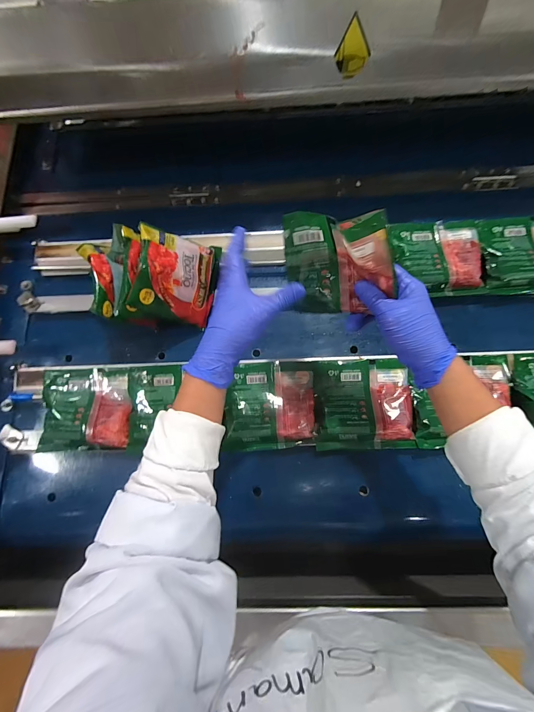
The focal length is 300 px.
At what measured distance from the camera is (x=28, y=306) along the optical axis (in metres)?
0.54

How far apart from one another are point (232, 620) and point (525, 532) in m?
0.26

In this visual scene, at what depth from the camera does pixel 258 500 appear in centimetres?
46.2

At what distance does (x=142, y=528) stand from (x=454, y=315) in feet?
1.81

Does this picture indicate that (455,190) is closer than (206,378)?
No

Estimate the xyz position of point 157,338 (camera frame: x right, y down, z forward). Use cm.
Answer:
(-18.7, -2.9, 51.8)

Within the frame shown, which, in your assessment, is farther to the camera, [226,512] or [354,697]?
[226,512]

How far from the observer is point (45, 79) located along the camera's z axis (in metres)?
0.55

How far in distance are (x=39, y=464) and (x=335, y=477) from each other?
46.3 centimetres

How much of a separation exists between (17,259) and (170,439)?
21.03 inches

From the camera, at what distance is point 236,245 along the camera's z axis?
34.1 cm

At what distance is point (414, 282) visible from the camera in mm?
316

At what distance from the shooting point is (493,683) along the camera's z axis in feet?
0.52

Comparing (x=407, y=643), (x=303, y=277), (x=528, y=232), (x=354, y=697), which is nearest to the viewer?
(x=354, y=697)

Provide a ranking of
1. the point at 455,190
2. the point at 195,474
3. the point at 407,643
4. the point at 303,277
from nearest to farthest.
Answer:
the point at 407,643 < the point at 195,474 < the point at 303,277 < the point at 455,190

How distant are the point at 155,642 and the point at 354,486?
343 mm

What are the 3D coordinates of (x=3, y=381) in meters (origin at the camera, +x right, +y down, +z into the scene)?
(-0.444, 0.042, 0.510)

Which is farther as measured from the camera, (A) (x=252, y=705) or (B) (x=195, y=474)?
(B) (x=195, y=474)

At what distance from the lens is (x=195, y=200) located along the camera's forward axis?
1.877ft

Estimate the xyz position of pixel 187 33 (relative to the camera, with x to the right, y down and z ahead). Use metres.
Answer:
(-0.185, -0.751, 0.705)

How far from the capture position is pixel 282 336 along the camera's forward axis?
51.4 cm

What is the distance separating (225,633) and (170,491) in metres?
0.12

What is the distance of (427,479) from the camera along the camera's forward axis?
44.8 centimetres
